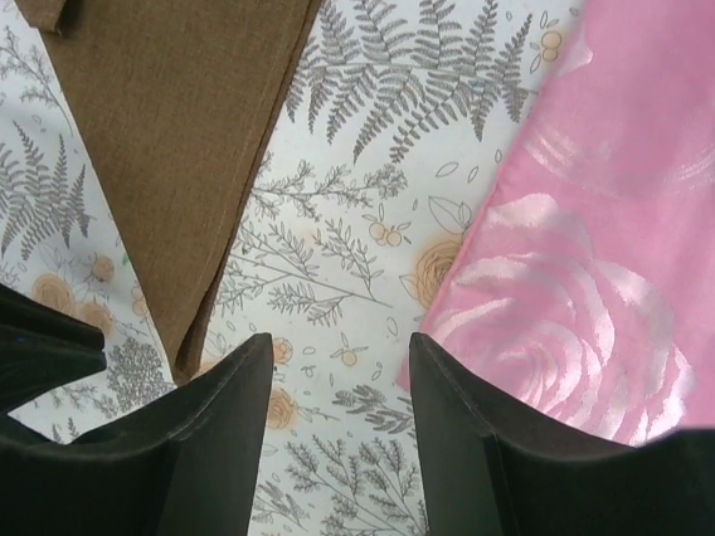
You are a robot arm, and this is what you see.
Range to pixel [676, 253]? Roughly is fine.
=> 226 millimetres
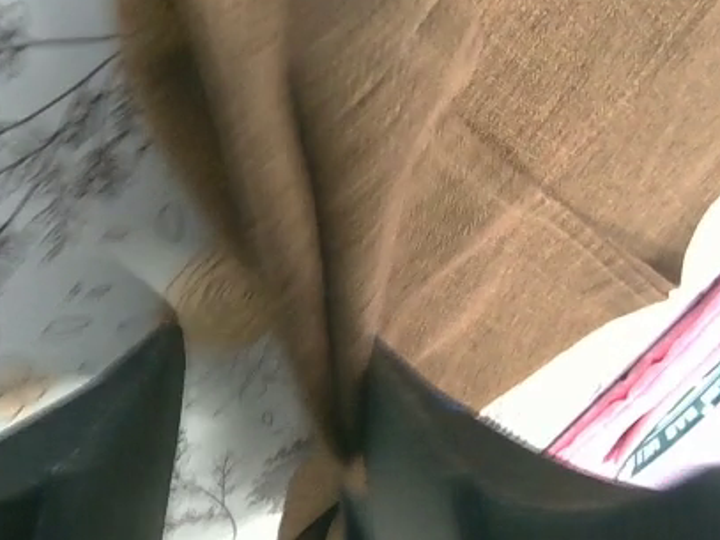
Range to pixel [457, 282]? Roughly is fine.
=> 199 millimetres
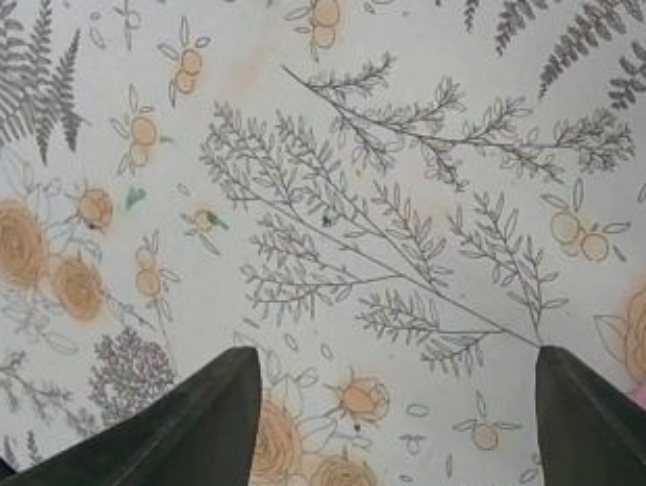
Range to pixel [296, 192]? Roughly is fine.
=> 292 millimetres
